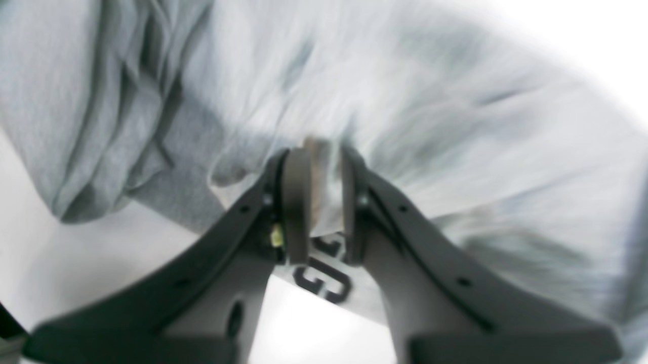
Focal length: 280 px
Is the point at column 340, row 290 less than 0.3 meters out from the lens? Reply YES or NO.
YES
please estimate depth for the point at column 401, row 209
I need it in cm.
Roughly 8.1 centimeters.
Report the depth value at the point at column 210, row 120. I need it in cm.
I'd say 15.2 centimeters.
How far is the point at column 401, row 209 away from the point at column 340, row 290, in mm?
It's about 116 millimeters.
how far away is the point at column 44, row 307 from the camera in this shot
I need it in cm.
I'd estimate 21.1 centimeters.
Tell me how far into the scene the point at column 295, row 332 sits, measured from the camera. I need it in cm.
18.8 centimeters, roughly.
